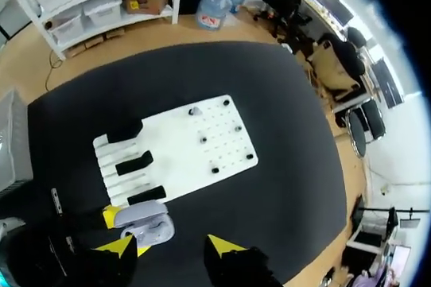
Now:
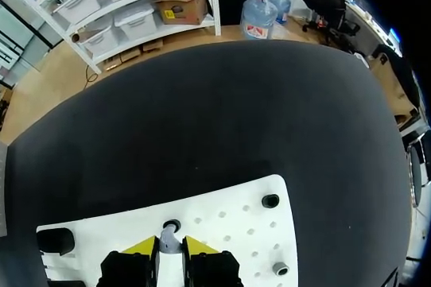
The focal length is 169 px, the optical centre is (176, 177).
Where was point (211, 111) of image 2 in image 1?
[199, 74]
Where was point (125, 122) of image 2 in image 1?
[159, 77]
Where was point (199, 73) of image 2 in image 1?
[191, 58]
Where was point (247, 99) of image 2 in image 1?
[213, 70]
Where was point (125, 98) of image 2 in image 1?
[155, 66]
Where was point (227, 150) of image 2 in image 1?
[208, 88]
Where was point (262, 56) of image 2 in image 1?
[220, 50]
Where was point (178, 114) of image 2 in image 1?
[185, 74]
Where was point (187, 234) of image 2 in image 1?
[199, 116]
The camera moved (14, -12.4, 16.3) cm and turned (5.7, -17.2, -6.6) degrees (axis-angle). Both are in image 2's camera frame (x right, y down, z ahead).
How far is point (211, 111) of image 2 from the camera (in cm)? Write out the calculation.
Match in image 1: (199, 74)
Lens distortion: too large to triangulate
Estimated depth ≈ 14.9 cm
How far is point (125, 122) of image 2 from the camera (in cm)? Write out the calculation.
Match in image 1: (159, 77)
Lens distortion: too large to triangulate
Estimated depth ≈ 16.8 cm
